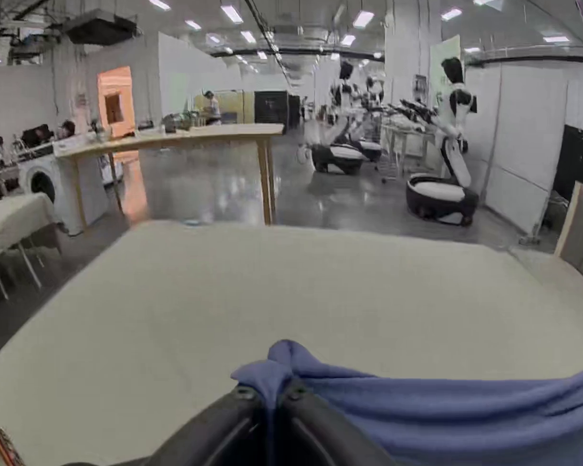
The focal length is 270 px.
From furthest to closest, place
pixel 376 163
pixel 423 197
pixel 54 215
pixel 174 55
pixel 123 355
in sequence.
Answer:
1. pixel 174 55
2. pixel 376 163
3. pixel 423 197
4. pixel 54 215
5. pixel 123 355

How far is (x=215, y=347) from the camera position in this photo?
494 mm

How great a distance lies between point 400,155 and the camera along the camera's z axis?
368.5cm

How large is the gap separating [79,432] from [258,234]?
0.795m

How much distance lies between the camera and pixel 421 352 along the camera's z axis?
0.492 metres

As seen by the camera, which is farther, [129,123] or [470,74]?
[129,123]

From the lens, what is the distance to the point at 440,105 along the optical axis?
2.136 metres

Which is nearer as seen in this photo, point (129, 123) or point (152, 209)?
point (152, 209)

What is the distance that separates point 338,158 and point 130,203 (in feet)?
8.644

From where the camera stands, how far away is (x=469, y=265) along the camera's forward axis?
0.821 m

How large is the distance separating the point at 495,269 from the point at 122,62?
779.8 cm

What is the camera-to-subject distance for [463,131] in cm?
197.2

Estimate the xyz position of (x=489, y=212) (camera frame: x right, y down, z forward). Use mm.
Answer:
(2450, -309, 2803)

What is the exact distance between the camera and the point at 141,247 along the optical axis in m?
0.850

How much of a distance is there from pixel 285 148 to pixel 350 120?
8.130ft

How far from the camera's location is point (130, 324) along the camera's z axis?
529 mm

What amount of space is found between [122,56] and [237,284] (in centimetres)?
741.0

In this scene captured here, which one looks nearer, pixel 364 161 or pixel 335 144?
pixel 335 144

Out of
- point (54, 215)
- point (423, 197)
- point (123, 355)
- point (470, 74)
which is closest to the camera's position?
point (123, 355)

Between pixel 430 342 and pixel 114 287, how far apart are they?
0.823 m

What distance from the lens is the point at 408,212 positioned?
2562 millimetres

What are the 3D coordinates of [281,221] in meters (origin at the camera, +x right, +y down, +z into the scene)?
(-0.081, -0.097, 2.272)

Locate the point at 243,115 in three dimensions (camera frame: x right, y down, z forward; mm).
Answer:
(-1295, -3341, 7177)
